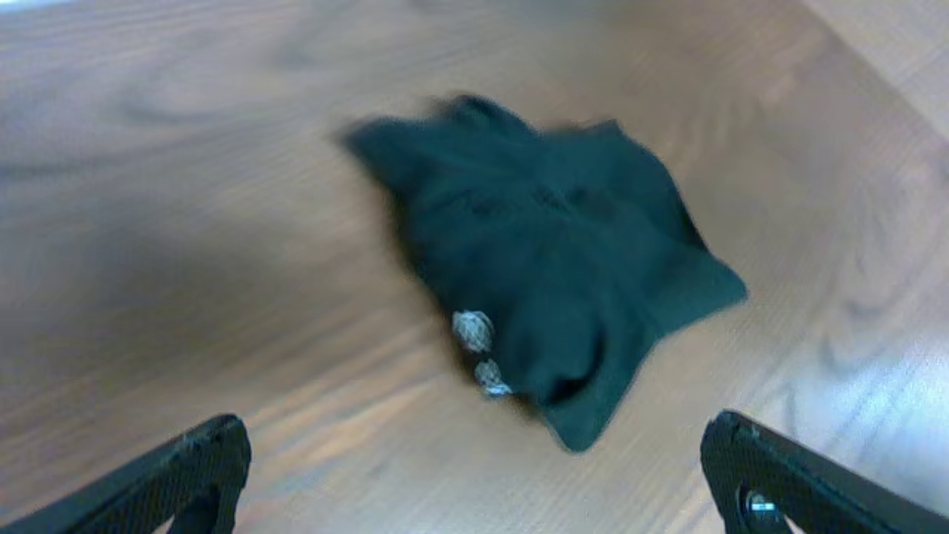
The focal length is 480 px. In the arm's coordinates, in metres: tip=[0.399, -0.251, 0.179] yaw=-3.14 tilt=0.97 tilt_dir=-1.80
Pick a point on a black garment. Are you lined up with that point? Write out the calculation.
Black garment: at (555, 244)
Where the gripper would land if lowered straight down: (360, 484)
Error right in the image ≈ 0.079 m
Error up in the image ≈ 0.118 m
Image right, in the arm's axes = (cos(yaw), sin(yaw)) = (cos(-3.14), sin(-3.14)) = (-1.000, -0.002)
Image up, in the arm's axes = (-sin(yaw), cos(yaw)) = (0.002, -1.000)
Move = error right · image right + error up · image up = 0.079 · (-1.000, -0.002) + 0.118 · (0.002, -1.000) = (-0.079, -0.118) m
Target = tip + move = (0.399, -0.251) + (-0.079, -0.118) = (0.320, -0.369) m
Distance to move = √((-0.079)² + (-0.118)²) = 0.142 m
Lined up (within 0.02 m)? 0.142 ≥ 0.02, so no
